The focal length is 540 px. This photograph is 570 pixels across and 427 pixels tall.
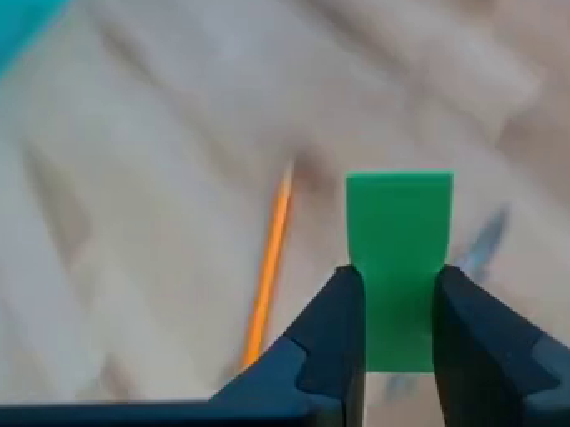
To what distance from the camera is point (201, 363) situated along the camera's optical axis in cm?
29.1

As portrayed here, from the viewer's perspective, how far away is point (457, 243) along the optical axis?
240mm

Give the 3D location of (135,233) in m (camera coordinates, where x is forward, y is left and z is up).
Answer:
(0.331, 0.086, -0.012)

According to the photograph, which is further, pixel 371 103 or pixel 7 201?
pixel 7 201

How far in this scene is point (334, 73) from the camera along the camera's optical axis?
289mm

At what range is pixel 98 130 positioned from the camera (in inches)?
14.33

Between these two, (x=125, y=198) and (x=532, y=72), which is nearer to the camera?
(x=532, y=72)

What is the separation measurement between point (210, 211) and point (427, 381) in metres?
0.148

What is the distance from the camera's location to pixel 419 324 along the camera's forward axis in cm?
10.2

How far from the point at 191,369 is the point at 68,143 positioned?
0.585ft

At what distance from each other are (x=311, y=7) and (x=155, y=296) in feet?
0.609

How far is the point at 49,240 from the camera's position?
363mm

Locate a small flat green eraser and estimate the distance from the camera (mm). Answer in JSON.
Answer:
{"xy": [399, 265], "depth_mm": 98}

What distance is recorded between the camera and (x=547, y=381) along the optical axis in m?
0.061

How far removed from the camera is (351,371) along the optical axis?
2.65 inches

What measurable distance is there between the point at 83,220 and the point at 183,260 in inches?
3.29

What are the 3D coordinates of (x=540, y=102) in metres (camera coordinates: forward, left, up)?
(0.234, -0.118, 0.051)
